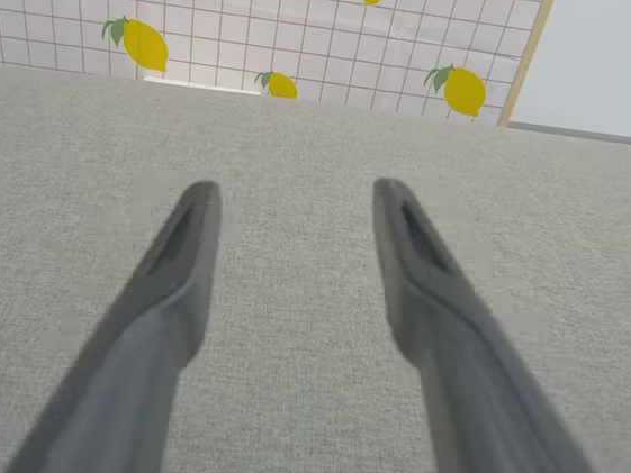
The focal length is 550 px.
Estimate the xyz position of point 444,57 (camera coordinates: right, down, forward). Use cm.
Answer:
(23.2, -32.1, 96.3)

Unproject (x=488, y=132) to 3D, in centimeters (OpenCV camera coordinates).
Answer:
(15.3, -9.4, 48.8)

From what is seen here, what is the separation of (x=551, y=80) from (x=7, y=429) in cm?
122.7

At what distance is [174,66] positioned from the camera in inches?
37.71

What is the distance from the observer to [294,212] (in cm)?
33.4

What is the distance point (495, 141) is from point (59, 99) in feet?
1.195

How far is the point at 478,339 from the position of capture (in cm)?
8.1

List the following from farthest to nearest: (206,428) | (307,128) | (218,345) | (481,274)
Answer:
(307,128)
(481,274)
(218,345)
(206,428)

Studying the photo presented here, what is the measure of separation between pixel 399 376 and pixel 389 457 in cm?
3.8

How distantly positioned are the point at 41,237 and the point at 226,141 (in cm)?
15.2

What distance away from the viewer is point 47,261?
0.275 m

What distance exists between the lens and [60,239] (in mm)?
288

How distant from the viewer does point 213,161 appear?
369 millimetres

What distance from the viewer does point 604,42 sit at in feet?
3.707

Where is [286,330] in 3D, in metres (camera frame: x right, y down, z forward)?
(-0.014, 0.044, 0.268)

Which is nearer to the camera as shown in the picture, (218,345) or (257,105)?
(218,345)

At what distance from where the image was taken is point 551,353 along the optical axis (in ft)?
0.936

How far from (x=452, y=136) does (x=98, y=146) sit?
0.935 ft

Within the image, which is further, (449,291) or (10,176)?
(10,176)

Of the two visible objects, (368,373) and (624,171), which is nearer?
(368,373)

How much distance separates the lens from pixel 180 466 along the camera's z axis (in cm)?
21.5

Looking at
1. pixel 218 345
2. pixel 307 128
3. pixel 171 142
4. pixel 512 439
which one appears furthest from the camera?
pixel 307 128

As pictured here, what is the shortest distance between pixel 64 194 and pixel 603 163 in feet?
1.392
